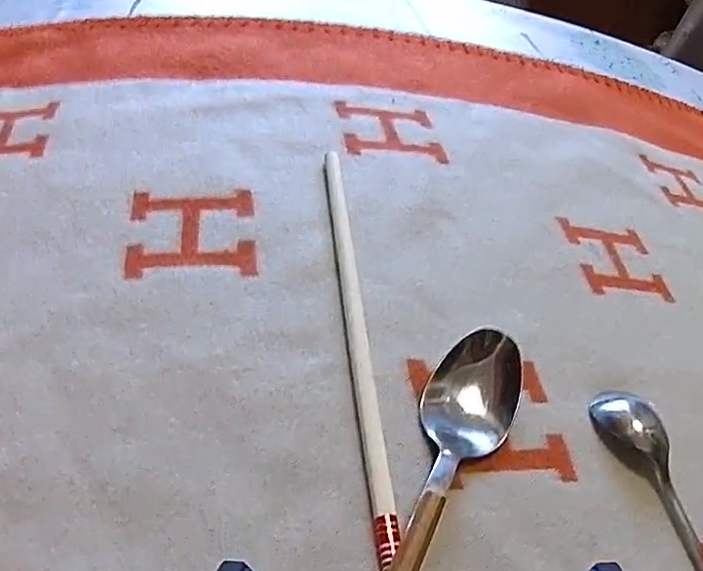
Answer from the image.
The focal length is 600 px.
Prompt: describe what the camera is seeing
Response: Two spoons and a pale stick with a red patterned end lie on a light cloth with orange H shapes and an orange border.

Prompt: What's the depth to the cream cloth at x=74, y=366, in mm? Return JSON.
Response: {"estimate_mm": 163}

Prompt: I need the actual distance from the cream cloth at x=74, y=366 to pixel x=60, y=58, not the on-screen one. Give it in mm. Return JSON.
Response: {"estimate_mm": 200}

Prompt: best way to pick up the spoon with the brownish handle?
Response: Grip it across the handle.

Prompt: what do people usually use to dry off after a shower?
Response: A towel

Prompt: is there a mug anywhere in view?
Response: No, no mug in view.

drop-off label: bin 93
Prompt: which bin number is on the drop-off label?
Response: Bin 93

